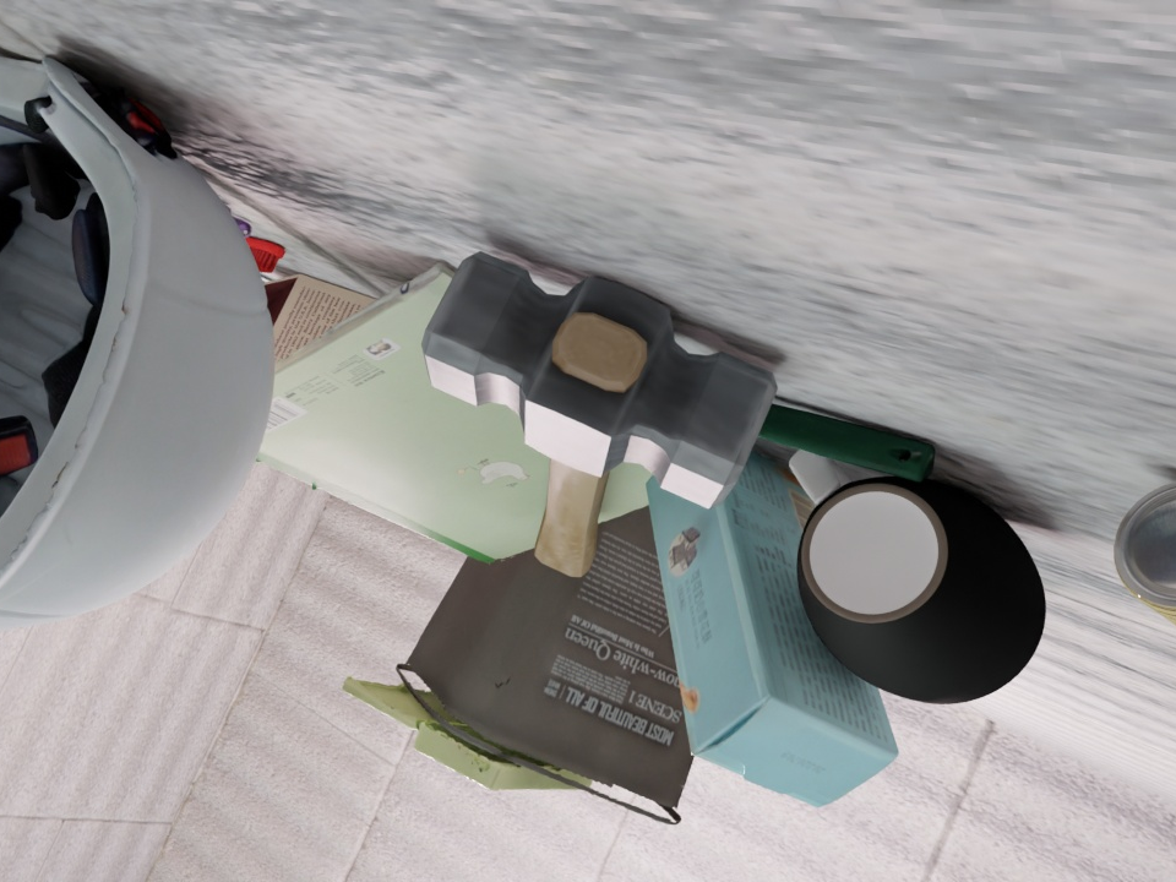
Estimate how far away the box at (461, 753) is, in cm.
81.1
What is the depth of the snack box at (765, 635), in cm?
52.4
